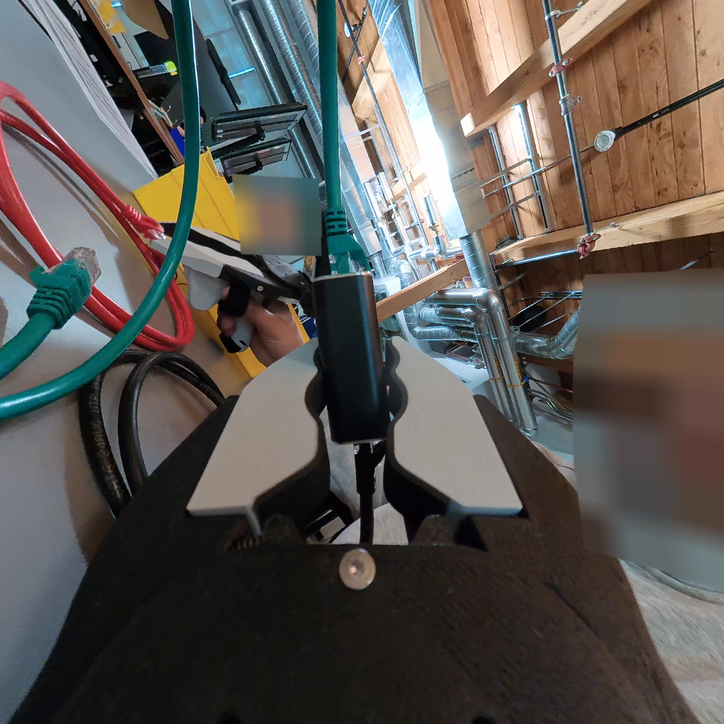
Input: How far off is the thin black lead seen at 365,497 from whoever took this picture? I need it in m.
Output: Approximately 0.12 m
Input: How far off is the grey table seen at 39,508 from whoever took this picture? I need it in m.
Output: Approximately 0.08 m
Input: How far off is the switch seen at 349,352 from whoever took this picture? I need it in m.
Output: Approximately 0.10 m
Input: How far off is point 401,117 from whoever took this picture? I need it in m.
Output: Approximately 3.99 m
